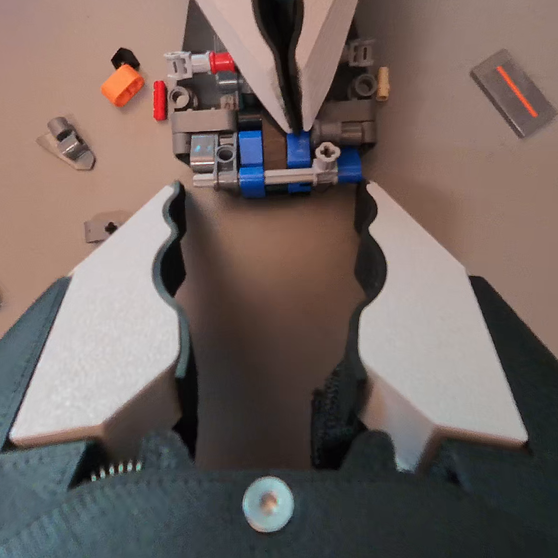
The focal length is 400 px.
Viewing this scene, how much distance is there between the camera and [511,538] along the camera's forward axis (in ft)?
0.168

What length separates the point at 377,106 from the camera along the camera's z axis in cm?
14.9

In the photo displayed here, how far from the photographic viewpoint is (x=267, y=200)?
15.1 centimetres

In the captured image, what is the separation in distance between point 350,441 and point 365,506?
10.2 cm

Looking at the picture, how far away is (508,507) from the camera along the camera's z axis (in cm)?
5.8

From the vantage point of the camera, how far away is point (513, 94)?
146mm

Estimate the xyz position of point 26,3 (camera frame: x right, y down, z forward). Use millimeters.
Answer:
(-106, -116, 151)

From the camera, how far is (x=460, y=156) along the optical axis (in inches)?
5.86

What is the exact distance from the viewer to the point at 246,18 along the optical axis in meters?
0.101

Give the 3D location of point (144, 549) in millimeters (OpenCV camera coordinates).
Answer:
(-15, 30, 50)

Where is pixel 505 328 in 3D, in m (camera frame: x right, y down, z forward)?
(0.044, 0.009, 0.080)

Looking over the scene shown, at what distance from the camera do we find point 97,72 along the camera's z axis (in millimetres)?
151

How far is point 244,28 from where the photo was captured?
102mm
